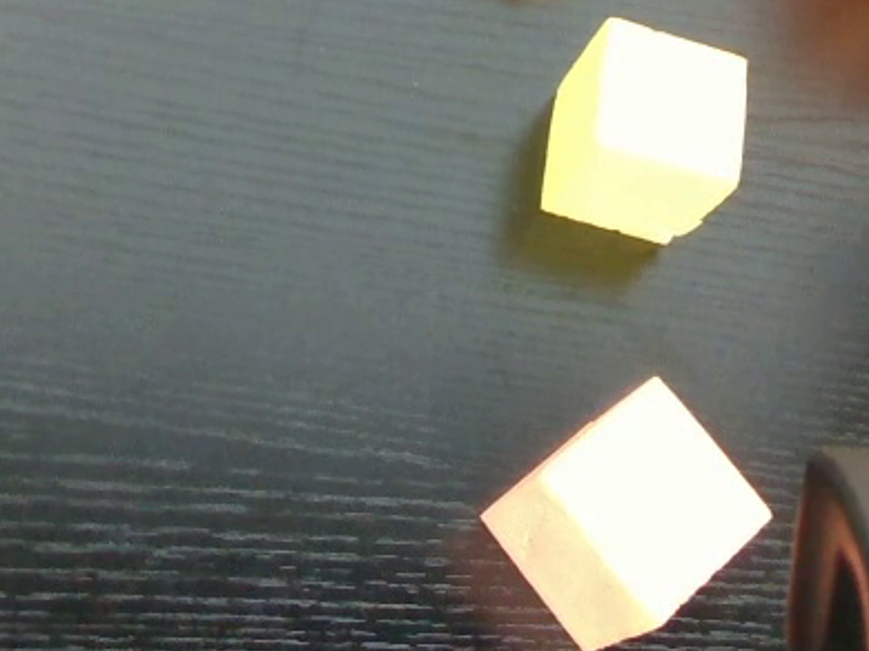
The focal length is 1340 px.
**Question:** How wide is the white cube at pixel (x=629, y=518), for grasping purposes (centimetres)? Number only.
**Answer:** 5.1

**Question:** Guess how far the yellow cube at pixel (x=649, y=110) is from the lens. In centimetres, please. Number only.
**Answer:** 31.9

